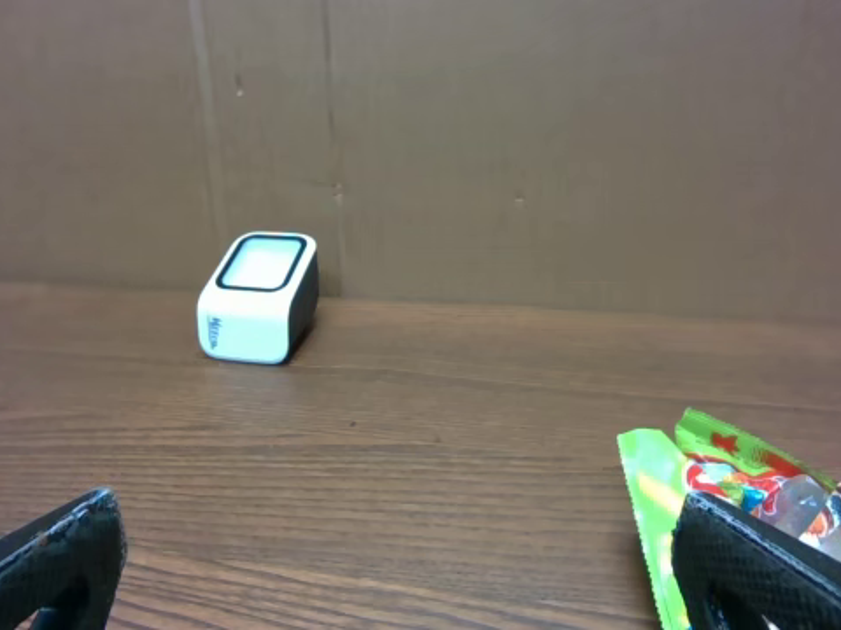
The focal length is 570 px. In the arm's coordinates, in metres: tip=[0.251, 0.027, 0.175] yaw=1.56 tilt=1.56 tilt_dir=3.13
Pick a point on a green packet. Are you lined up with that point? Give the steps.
Green packet: pixel (713, 461)
Going straight down, the gripper lands: below the image
Gap right in the image ≈ 0.175 m
Gap up in the image ≈ 0.183 m
Image right, in the arm's axes = (cos(yaw), sin(yaw)) = (cos(1.56), sin(1.56)) = (0.011, 1.000)
Image up, in the arm's axes = (-sin(yaw), cos(yaw)) = (-1.000, 0.011)
Move = gap right × image right + gap up × image up = 0.175 × (0.011, 1.000) + 0.183 × (-1.000, 0.011) = (-0.181, 0.177) m
New position = tip + move = (0.251, 0.027) + (-0.181, 0.177) = (0.070, 0.204) m
Distance to move = √((-0.181)² + 0.177²) = 0.253 m
Lined up (within 0.02 m)? 0.253 ≥ 0.02, so no
